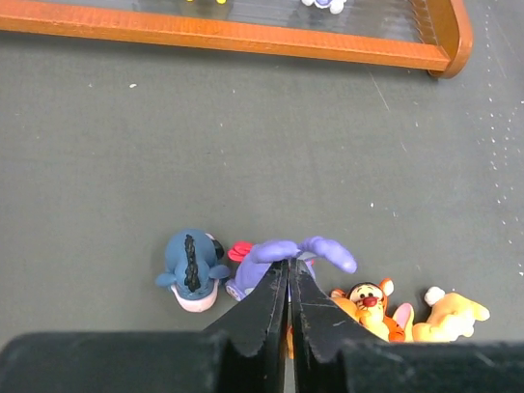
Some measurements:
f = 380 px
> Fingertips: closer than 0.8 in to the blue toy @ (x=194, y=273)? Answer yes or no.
No
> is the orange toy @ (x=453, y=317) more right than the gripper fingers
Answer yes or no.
Yes
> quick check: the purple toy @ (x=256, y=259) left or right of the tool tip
Left
